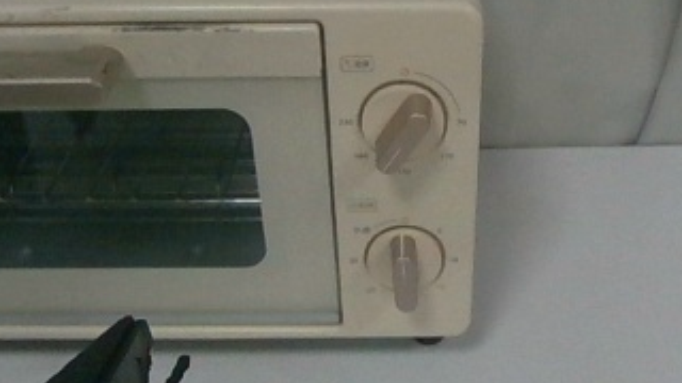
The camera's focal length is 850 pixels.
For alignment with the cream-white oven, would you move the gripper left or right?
left
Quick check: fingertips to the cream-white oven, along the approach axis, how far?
around 23.6 centimetres
